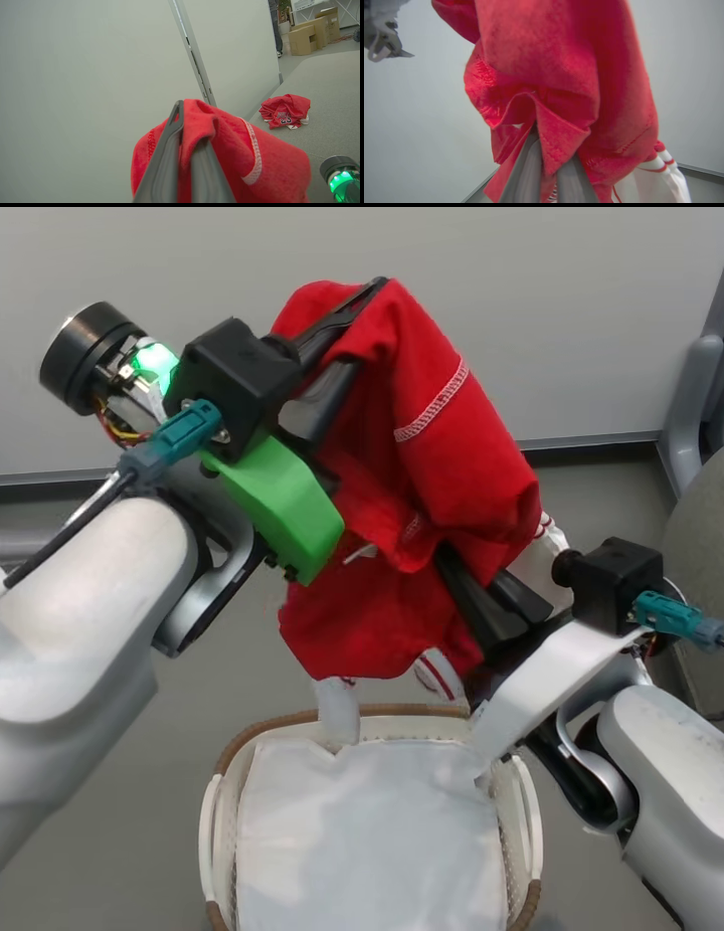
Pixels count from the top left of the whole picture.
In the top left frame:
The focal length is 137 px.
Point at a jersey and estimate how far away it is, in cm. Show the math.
Pixel: (285, 111)
Endpoints: (284, 95), (284, 125)
Size in the image = 125 - 95 = 30 px
Real size ~ 11.8 cm
Depth = focal length * real size / size in the image = 137 * 11.8 / 30 = 53.9 cm
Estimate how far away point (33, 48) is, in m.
0.39
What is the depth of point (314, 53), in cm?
220.7
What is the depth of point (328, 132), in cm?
42.5
